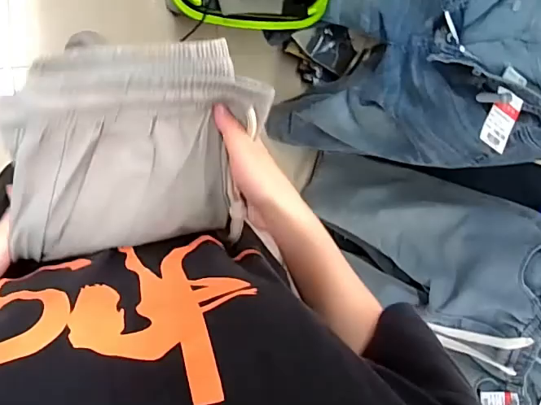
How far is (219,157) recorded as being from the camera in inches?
16.59

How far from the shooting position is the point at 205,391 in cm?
25.1

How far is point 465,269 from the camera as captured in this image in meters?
0.866

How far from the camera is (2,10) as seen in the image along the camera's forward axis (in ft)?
3.774

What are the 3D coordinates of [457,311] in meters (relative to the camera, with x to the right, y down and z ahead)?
(0.352, 0.202, 0.861)

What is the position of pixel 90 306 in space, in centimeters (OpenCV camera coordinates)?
(-11.1, 6.9, 30.1)

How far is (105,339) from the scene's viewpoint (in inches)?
10.90

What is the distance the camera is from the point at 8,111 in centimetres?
30.8

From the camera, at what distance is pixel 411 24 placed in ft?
2.834

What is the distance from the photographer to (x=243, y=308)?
0.311 meters

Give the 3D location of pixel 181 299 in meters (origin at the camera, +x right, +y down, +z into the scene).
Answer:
(-0.057, 0.065, 0.327)

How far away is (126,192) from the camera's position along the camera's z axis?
0.387 meters
